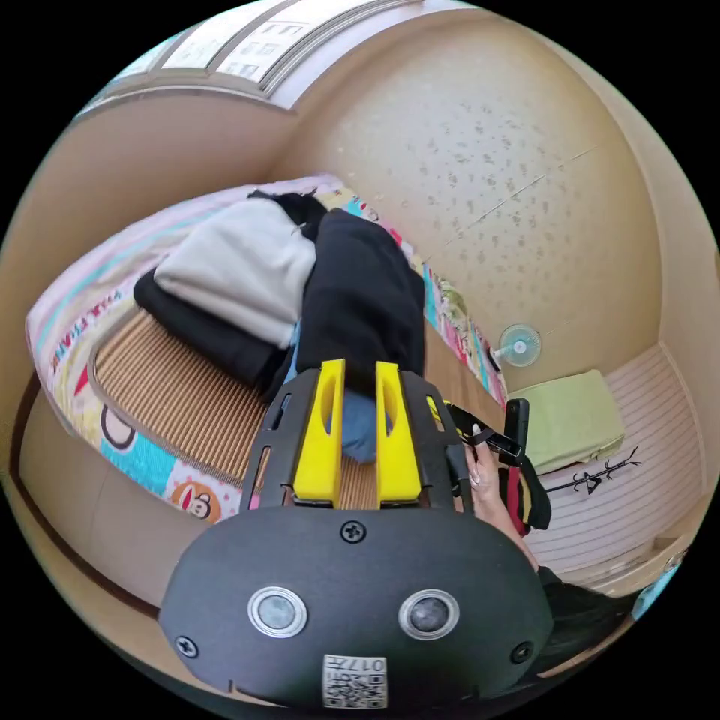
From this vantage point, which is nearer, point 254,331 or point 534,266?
point 254,331

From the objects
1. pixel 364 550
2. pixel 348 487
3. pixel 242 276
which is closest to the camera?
pixel 364 550

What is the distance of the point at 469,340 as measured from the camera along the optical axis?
63.19 inches

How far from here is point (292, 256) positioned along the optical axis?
300 mm

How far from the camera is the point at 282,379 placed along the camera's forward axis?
0.28 m

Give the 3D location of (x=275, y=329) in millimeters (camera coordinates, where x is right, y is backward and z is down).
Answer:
(-129, -292, -56)

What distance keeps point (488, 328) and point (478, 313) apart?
0.23 meters

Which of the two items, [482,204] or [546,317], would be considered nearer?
[482,204]

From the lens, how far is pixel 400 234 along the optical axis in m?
1.52

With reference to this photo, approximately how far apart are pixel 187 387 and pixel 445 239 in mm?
1870

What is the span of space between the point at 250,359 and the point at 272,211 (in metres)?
0.35

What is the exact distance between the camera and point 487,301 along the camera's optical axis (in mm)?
1743

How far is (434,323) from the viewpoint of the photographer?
1184 mm

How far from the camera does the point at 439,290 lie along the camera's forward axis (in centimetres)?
156.4

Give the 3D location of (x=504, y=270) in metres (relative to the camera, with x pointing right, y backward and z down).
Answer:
(1.228, -1.486, -0.850)

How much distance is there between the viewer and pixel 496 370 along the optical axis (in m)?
1.84

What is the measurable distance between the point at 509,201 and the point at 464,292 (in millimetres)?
915

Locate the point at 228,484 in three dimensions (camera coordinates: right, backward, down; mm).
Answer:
(-200, -246, 172)

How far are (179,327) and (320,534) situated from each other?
327 millimetres

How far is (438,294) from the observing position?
151.3 cm

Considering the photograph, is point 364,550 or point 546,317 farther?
point 546,317

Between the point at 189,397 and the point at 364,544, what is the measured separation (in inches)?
13.48

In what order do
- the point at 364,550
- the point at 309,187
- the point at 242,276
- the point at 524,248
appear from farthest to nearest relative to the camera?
the point at 524,248
the point at 309,187
the point at 242,276
the point at 364,550
